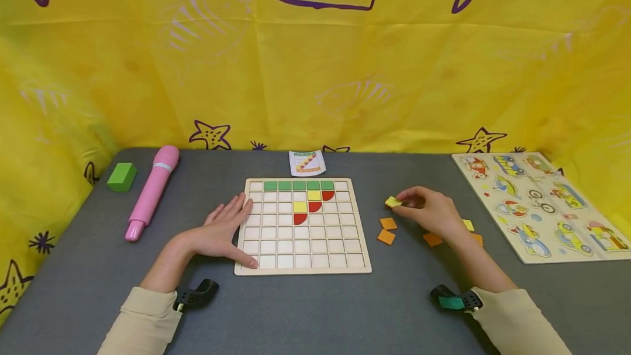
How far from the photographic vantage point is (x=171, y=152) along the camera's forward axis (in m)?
0.57

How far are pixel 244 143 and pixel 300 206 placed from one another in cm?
22.7

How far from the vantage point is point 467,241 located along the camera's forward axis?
41.8 cm

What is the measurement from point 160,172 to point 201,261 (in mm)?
226

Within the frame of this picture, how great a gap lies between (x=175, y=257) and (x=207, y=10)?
1.357 feet

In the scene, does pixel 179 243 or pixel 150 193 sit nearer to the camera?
pixel 179 243

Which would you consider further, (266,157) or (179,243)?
(266,157)

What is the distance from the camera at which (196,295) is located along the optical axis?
369mm

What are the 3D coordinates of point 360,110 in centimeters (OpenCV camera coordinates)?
(9.1, -15.4, 56.6)

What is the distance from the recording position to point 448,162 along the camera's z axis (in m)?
0.68

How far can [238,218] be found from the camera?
1.563 ft

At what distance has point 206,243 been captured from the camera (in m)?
0.40

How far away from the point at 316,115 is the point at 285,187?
6.99 inches

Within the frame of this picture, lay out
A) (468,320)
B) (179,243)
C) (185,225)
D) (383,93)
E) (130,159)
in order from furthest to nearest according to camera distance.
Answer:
(130,159) > (383,93) > (185,225) > (468,320) > (179,243)

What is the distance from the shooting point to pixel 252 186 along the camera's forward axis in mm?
556

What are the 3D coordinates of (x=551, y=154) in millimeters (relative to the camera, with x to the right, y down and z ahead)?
(563, -60, 694)

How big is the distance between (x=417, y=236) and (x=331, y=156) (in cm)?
26.5

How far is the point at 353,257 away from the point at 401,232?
11.4 cm

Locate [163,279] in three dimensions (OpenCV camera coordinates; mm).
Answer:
(-203, 153, 351)

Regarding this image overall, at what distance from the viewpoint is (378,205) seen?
551mm

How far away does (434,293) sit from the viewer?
1.384 ft

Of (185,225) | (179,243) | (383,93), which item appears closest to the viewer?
(179,243)

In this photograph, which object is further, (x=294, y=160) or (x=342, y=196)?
(x=294, y=160)
